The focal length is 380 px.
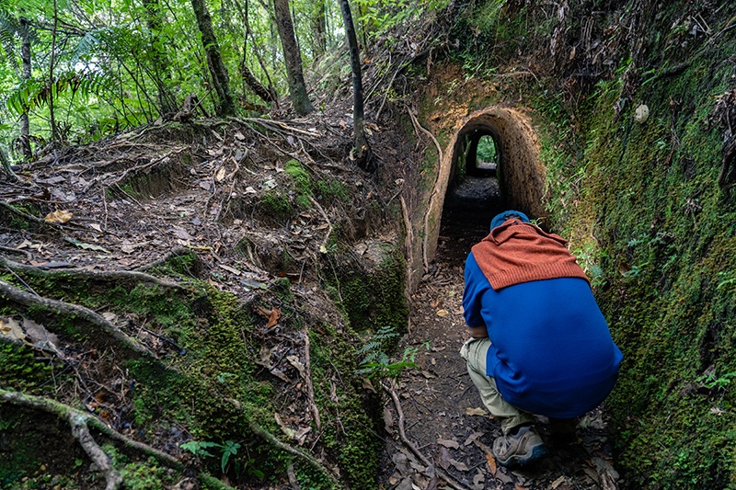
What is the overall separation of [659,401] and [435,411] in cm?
198

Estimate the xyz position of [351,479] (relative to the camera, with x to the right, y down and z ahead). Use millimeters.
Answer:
(-117, 1699, 2730)

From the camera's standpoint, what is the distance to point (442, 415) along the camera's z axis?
3.93 meters

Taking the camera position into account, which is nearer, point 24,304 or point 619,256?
point 24,304

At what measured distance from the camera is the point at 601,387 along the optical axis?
2.82 metres

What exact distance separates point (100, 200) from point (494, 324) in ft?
11.5

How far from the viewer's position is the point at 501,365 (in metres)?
3.18

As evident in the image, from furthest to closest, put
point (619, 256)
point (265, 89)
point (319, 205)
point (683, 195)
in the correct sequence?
1. point (265, 89)
2. point (319, 205)
3. point (619, 256)
4. point (683, 195)

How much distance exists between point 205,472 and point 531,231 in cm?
305

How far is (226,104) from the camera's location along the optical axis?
5504 millimetres

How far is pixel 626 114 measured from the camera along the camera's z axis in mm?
4109

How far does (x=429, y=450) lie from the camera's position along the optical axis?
11.5ft

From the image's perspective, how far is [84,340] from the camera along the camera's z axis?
204 centimetres

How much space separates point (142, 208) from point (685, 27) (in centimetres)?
522

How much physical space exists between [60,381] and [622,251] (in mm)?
4347

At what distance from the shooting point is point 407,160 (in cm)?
675

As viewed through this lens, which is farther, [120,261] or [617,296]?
[617,296]

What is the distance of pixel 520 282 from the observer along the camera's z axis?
3021 millimetres

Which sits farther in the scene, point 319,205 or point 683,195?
point 319,205

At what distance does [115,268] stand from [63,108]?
26.5ft

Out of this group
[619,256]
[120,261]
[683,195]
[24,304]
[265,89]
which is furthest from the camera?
[265,89]

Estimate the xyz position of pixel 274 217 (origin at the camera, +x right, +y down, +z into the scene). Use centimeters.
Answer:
(-104, -31, 421)

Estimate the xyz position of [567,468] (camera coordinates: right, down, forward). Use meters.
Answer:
(1.68, 1.89, 3.19)
